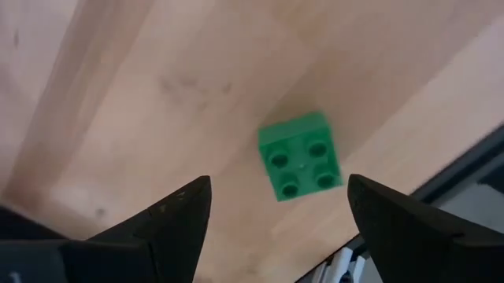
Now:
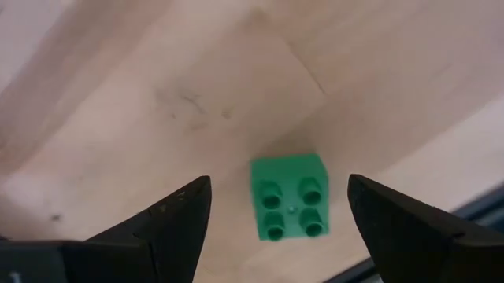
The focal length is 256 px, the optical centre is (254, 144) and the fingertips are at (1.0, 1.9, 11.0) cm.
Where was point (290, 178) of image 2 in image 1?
[296, 137]
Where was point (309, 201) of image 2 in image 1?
[316, 154]
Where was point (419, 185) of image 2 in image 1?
[427, 128]
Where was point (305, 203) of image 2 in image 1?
[313, 157]
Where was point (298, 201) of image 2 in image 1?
[306, 157]
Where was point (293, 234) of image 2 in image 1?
[307, 190]
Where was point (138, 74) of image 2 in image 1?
[141, 70]
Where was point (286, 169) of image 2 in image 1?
[292, 131]
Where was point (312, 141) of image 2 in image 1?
[311, 99]
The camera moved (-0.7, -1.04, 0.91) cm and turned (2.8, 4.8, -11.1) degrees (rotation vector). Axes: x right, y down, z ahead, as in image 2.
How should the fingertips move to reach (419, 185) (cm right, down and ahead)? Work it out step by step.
In image 1: (427, 128)
Lens distortion: small
Without the rotation = (427, 128) rotated by (-2.8, -4.8, 11.1) degrees = (396, 171)
Shift in x = 396 − 419 = -23 px
Pixels from centre = 396 − 254 = 142 px
Depth = (focal length × move right − pixels from centre × move ahead) ÷ shift = (256 × (-0.7) − 142 × 0.91) ÷ (-23) = (-179.2 − 129.22) ÷ (-23) = -308.42 ÷ (-23) = 13.4 cm
Right of the camera ≈ 8.8 cm
Down from the camera ≈ 2.2 cm
From the fingertips = (right, down, depth) − fingertips = (8.8, 2.2, 13.4) − (1.0, 1.9, 11.0) = (7.8, 0.3, 2.4) cm
If I closed now, would that point be between the fingertips? no
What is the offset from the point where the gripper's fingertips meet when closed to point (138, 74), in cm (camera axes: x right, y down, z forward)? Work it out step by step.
In image 1: (141, 70)
Lens distortion: small
Without the rotation = (141, 70) rotated by (-2.8, -4.8, 11.1) degrees = (132, 58)
Shift in y = 58 − 74 = -16 px
Pixels from centre = 58 − 144 = -86 px
Depth = (focal length × move down − pixels from centre × move ahead) ÷ shift = (256 × (-1.04) − (-86) × 0.91) ÷ (-16) = (-266.24 − (-78.26)) ÷ (-16) = -187.98 ÷ (-16) = 11.7 cm
Right of the camera = (x − centre x) × depth ÷ focal length = (138 − 254) × 11.7 ÷ 256 = -5.3 cm
Down from the camera = (y − centre y) × depth ÷ focal length = (74 − 144) × 11.7 ÷ 256 = -3.2 cm
From the fingertips = (right, down, depth) − fingertips = (-5.3, -3.2, 11.7) − (1.0, 1.9, 11.0) = (-6.3, -5.1, 0.7) cm
If I closed now, would that point be between the fingertips? no
